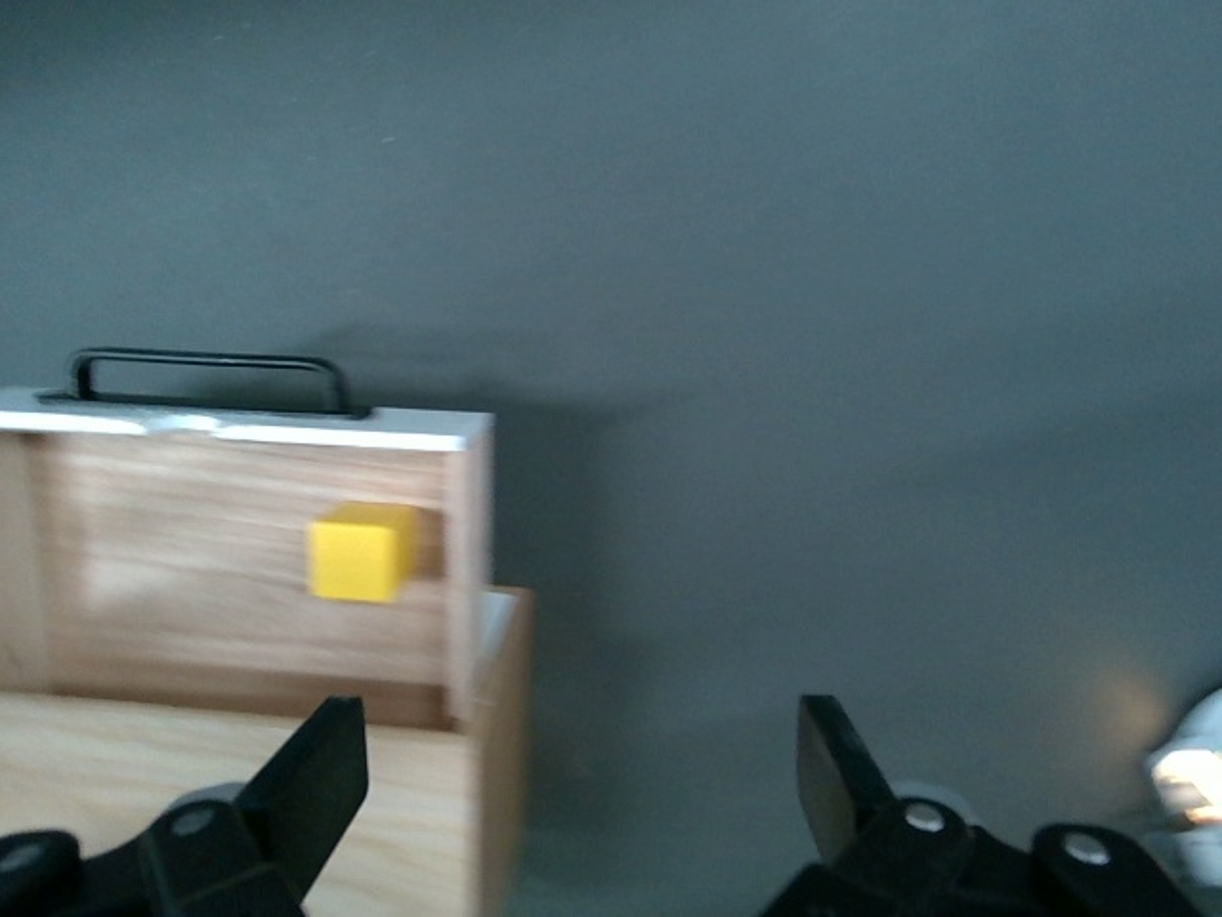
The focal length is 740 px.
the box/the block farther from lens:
the box
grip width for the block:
6.5 cm
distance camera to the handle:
46.2 cm
